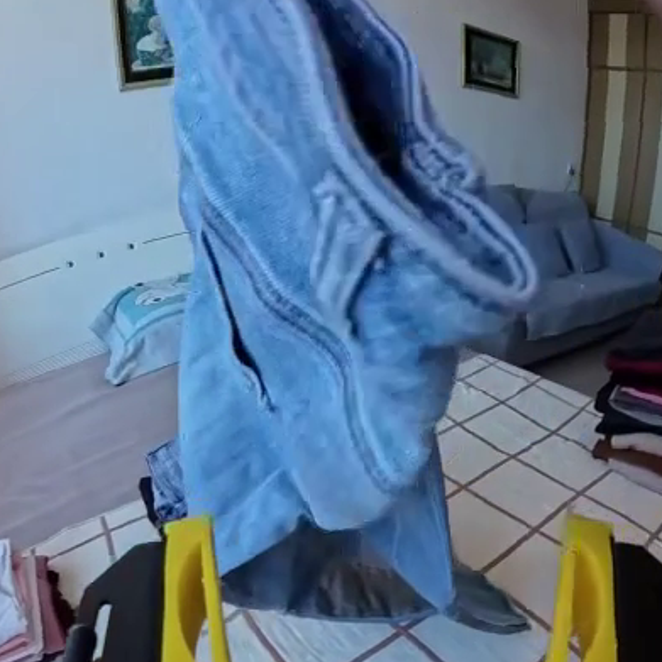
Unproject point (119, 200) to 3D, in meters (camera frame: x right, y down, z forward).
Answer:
(-1.100, -0.755, 2.469)

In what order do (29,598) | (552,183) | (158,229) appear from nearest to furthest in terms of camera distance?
(29,598) < (158,229) < (552,183)

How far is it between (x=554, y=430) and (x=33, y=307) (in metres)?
2.429

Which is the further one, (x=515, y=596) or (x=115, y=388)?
(x=115, y=388)

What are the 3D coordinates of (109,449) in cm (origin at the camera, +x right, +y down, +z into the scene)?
(-73.6, 34.1, 145.2)

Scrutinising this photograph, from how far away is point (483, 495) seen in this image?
3.489ft

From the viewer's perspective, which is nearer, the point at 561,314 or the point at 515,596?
the point at 515,596

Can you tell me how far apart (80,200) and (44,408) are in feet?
3.707

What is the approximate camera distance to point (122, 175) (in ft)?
8.064

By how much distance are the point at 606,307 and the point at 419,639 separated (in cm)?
356.0

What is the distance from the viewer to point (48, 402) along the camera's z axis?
6.222 feet

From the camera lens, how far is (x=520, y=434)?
1.326 meters

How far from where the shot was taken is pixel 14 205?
2.174m

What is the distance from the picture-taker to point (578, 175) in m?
4.568

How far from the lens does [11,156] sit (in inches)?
83.62

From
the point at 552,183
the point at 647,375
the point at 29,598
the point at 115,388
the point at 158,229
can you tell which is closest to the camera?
the point at 29,598

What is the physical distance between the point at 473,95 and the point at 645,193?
80.40 inches

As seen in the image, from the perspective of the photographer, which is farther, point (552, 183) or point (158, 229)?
point (552, 183)

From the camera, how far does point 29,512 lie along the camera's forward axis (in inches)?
45.96

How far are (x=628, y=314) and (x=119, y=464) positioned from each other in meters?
4.023

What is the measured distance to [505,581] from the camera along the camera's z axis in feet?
2.605

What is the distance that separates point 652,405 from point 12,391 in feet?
8.524

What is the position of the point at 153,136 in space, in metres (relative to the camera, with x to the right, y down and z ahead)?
(-0.939, -1.110, 2.511)
